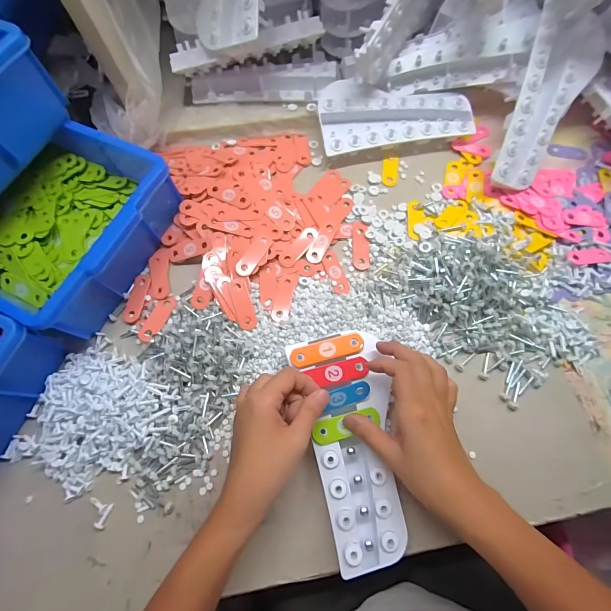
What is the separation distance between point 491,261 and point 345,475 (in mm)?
309

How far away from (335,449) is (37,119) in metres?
0.52

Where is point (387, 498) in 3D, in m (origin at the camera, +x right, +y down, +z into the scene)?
(0.081, 0.189, 0.316)

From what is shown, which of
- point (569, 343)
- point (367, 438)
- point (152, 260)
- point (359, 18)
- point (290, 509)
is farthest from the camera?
point (359, 18)

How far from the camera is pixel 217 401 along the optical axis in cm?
38.6

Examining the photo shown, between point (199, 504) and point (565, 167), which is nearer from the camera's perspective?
point (199, 504)

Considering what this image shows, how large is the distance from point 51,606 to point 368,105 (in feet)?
2.37

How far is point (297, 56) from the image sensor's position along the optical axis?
0.55 metres

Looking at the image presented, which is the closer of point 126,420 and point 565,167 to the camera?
point 126,420

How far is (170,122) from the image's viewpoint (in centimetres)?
51.5

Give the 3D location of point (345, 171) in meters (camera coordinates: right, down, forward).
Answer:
(0.063, -0.210, 0.506)

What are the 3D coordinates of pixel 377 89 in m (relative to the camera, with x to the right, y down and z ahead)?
(0.110, -0.330, 0.492)

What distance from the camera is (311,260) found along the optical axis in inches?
17.53

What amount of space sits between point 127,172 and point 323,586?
23.63 inches

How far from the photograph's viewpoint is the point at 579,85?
1.445 ft

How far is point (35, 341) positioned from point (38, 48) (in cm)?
59.7

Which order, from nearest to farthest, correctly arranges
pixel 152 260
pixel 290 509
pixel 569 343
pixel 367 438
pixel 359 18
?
pixel 367 438 < pixel 290 509 < pixel 569 343 < pixel 152 260 < pixel 359 18

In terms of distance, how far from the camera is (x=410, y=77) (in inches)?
19.22

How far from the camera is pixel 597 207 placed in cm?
45.7

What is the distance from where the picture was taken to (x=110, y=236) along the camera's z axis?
36.6 centimetres

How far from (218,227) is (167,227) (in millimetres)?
82

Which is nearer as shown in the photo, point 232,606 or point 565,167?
point 565,167

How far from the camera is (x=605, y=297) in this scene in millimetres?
421
